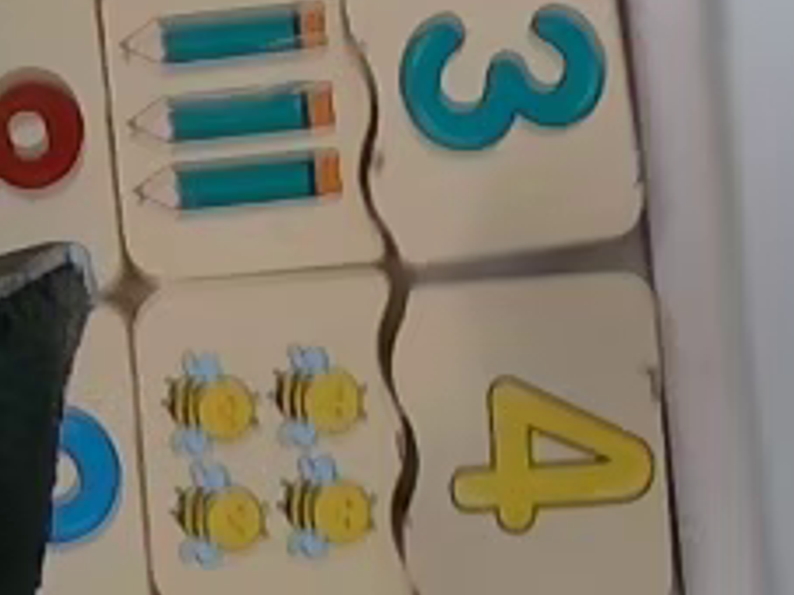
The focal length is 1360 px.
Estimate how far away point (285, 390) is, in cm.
14.4
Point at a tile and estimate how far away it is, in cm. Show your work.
Pixel: (522, 379)
Endpoints: (418, 457), (663, 442)
Apparent span = √((663 − 418)² + (457 − 442)²) = 245 px
Actual span ≈ 2.6 cm
Distance from the camera = focal length × actual span / apparent span = 1360 × 2.6 / 245 = 14.4 cm
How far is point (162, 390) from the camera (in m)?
0.144
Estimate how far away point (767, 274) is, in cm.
14.2
